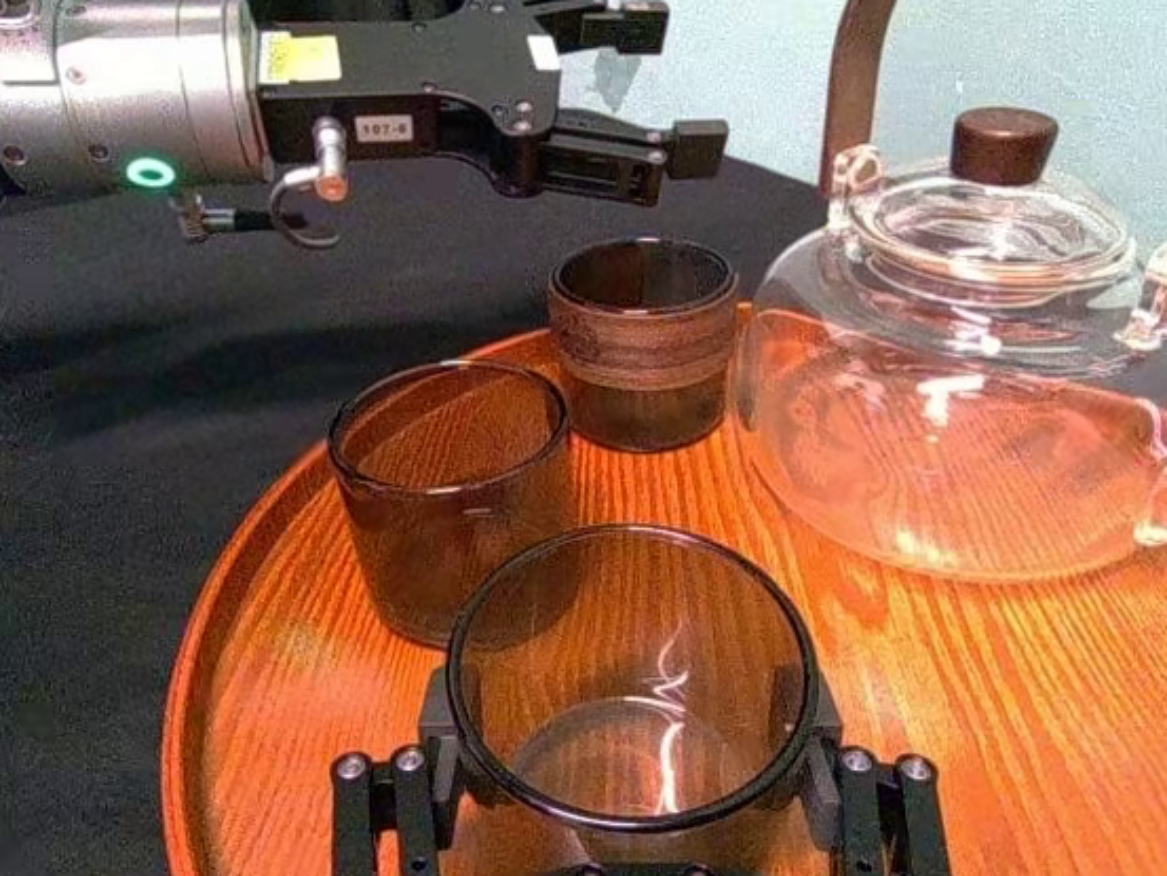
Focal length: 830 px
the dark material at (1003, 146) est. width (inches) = 1.0
